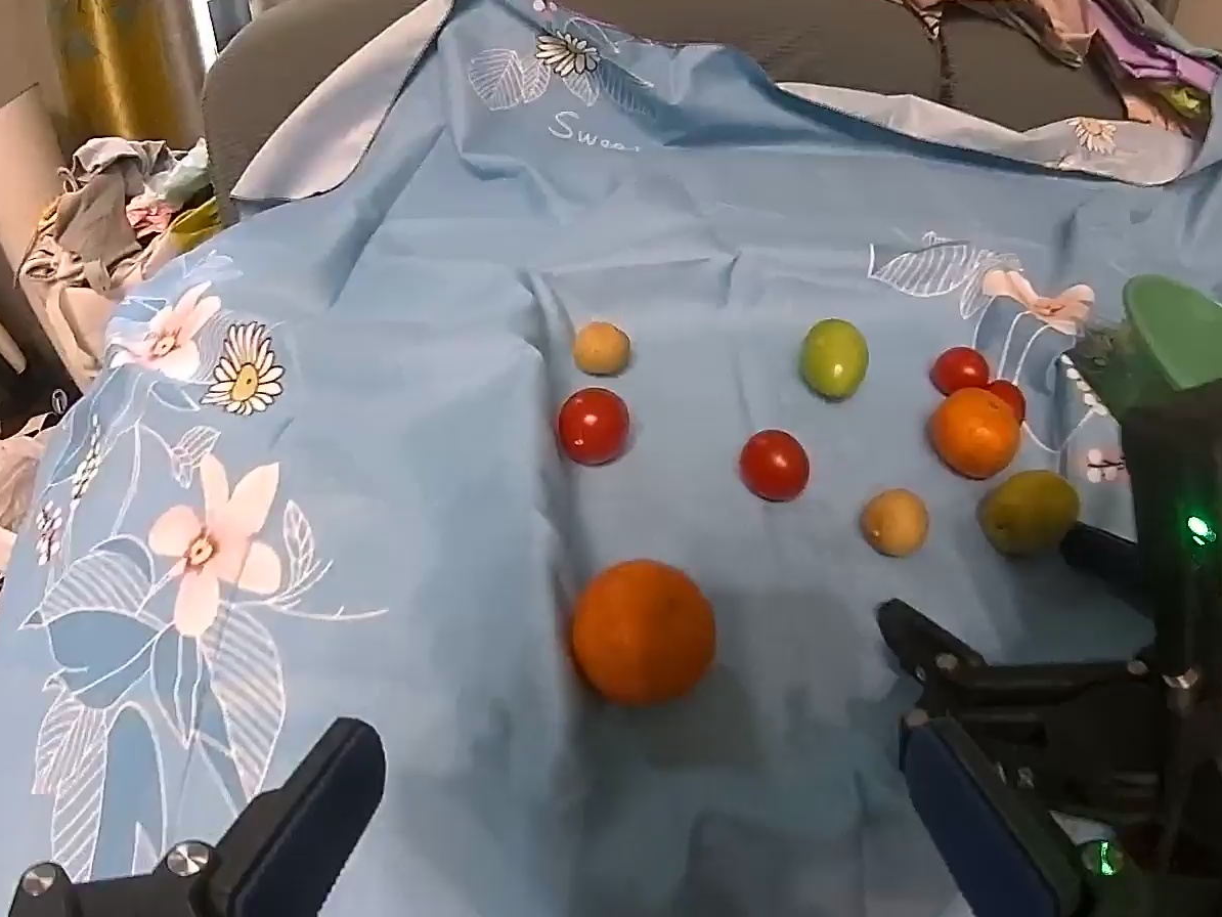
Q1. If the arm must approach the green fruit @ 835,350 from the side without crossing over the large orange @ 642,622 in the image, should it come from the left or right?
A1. right

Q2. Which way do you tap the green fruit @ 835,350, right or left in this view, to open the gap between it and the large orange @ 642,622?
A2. right

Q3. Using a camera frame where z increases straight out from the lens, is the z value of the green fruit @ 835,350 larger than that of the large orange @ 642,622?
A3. yes

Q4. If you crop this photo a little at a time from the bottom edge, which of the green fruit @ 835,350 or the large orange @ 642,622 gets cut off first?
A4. the large orange

